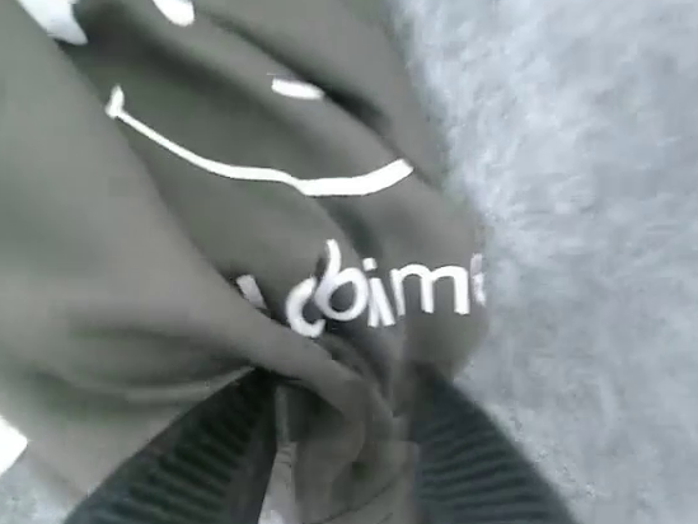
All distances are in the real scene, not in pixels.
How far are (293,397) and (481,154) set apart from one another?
0.259ft

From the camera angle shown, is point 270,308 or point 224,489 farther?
point 270,308

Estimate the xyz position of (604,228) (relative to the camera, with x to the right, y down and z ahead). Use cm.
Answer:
(7.1, -0.9, 16.0)

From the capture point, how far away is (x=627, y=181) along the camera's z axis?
0.513ft

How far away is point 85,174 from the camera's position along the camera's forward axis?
12.0 cm

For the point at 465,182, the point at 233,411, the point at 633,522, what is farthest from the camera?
the point at 633,522

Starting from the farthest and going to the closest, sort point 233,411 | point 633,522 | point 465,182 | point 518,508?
point 633,522 > point 465,182 > point 233,411 > point 518,508

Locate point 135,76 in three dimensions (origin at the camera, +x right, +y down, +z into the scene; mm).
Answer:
(-45, -39, 122)

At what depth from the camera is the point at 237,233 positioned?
0.409ft

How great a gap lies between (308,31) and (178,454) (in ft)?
0.284

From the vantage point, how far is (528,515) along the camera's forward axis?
8.3cm

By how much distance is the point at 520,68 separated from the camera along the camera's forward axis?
0.146 meters

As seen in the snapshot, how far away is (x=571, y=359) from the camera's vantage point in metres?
0.171

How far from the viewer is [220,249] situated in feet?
0.410

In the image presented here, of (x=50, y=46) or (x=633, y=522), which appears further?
(x=633, y=522)

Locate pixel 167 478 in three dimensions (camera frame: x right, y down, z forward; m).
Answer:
(-0.029, 0.034, 0.090)

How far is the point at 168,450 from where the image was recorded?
0.095 meters

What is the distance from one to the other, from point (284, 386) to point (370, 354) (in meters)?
0.021

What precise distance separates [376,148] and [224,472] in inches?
2.83

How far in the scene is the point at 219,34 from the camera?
0.390 feet

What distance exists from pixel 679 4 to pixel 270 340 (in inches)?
5.09

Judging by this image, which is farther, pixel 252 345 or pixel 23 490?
pixel 23 490

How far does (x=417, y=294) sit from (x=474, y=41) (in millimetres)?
65
